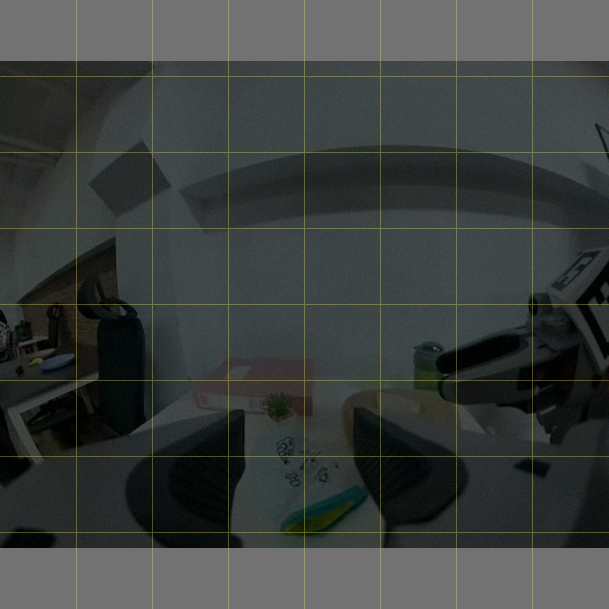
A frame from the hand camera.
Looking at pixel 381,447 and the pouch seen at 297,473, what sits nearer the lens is pixel 381,447.
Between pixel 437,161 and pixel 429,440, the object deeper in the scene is pixel 437,161.
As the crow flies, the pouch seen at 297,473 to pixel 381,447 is 10.1 in.
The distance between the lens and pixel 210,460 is 2.3 in.
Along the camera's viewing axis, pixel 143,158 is 19.2 in out.
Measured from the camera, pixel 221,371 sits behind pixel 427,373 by 5.4 in.
